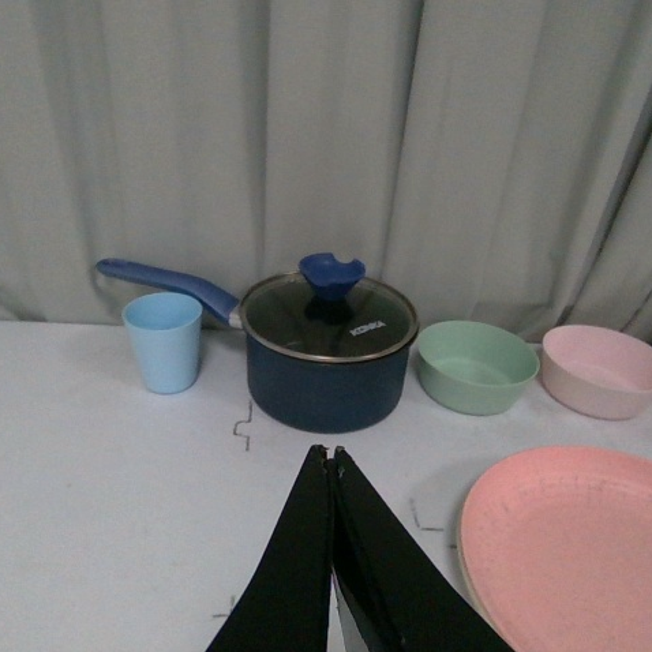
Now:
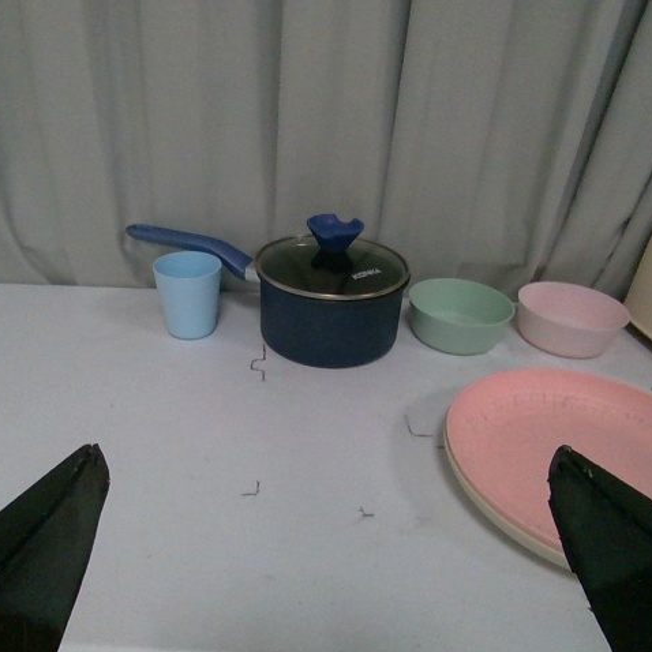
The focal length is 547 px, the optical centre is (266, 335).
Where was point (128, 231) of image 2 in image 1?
[99, 267]
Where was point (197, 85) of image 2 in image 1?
[171, 105]
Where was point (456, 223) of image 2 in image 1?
[472, 259]
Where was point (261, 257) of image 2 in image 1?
[247, 302]
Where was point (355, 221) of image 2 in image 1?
[355, 262]
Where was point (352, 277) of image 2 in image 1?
[351, 333]
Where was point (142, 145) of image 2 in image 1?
[111, 172]
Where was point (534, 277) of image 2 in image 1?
[560, 319]
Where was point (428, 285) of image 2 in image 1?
[439, 330]
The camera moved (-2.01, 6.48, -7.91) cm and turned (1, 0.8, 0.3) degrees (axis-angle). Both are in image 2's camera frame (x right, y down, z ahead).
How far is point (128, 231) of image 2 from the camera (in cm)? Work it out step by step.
In image 1: (99, 267)
Lens distortion: small
With the camera's turn undone = (99, 267) rotated by (-1, -0.8, -0.3) degrees = (91, 277)
Parallax in y = 277 − 231 = 46 px
Pixels from centre = 277 − 335 = -58 px
Depth = (focal length × move down − pixels from centre × move ahead) ÷ parallax = (547 × 6.48 − (-58) × (-7.91)) ÷ 46 = (3544.56 − 458.78) ÷ 46 = 3085.78 ÷ 46 = 67.1 cm
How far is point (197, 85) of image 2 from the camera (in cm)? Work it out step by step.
In image 1: (171, 105)
Lens distortion: small
With the camera's turn undone = (171, 105) rotated by (-1, -0.8, -0.3) degrees = (163, 116)
Parallax in x = 163 − 197 = -34 px
Pixels from centre = 163 − 266 = -103 px
Depth = (focal length × move right − pixels from centre × move ahead) ÷ parallax = (547 × (-2.01) − (-103) × (-7.91)) ÷ (-34) = (-1099.47 − 814.73) ÷ (-34) = -1914.2 ÷ (-34) = 56.3 cm
